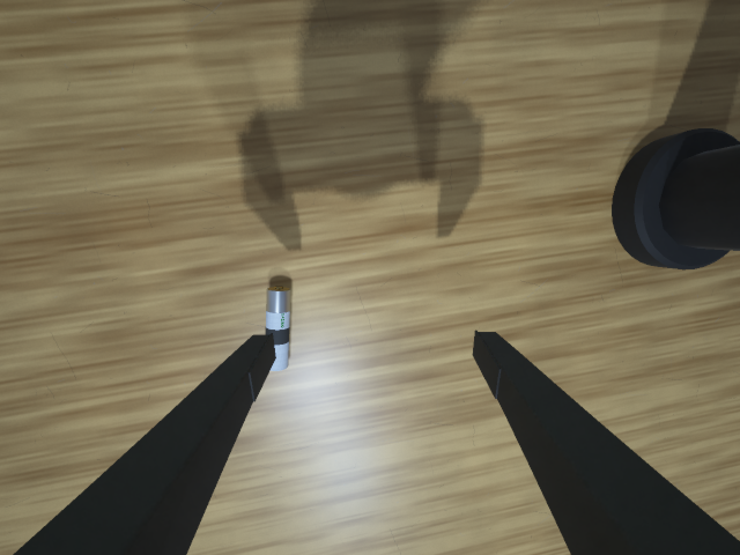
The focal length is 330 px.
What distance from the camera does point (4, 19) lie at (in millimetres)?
169

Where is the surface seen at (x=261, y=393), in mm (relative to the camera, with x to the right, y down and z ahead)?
(-71, 76, 214)

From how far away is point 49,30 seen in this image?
0.564 feet

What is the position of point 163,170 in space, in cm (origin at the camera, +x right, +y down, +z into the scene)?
(-11.9, -6.2, 18.8)

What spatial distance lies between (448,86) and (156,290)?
217 mm

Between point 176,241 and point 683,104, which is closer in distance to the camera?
point 176,241

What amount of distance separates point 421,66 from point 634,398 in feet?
0.928

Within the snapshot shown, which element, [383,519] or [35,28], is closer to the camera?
[35,28]

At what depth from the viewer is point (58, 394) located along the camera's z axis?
0.199 m

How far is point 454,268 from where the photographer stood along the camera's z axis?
21.7 cm

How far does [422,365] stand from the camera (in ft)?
0.736

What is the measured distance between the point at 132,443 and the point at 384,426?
0.164 meters

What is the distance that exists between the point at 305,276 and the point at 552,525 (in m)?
0.274

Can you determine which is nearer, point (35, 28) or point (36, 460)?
point (35, 28)

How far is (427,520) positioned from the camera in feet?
0.797

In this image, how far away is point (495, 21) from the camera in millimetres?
197

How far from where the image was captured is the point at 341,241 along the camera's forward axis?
206 mm

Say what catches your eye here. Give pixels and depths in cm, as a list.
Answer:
- battery (279, 323): 19.4 cm
